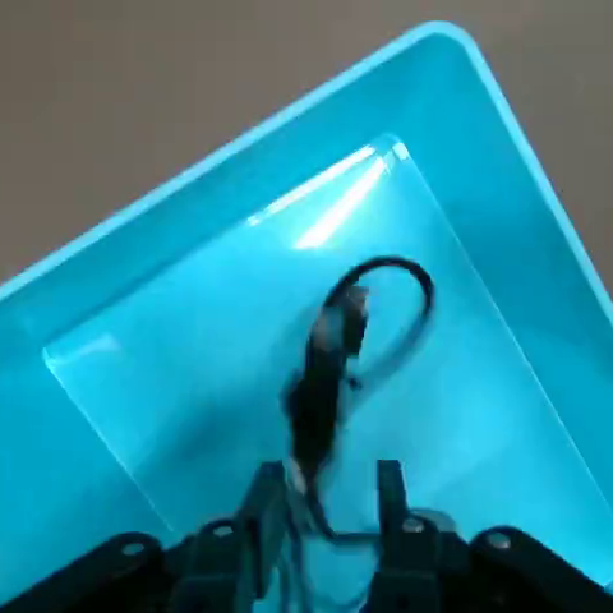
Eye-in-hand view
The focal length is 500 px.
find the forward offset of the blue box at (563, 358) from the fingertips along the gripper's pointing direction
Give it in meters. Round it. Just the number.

0.08

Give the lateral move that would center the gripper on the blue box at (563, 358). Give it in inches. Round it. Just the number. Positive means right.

4

